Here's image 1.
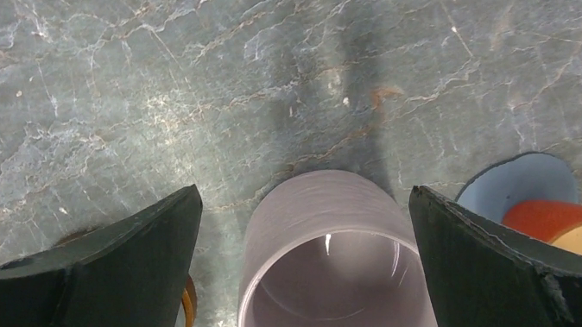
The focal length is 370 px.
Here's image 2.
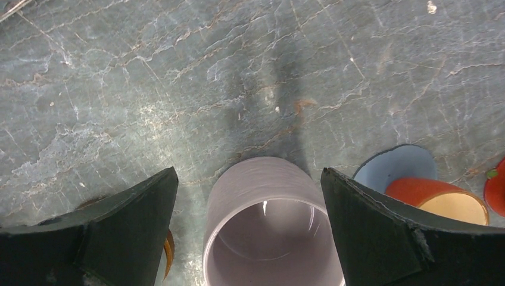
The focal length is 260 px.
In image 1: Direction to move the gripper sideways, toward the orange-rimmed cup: right.
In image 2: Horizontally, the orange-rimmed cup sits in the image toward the right.
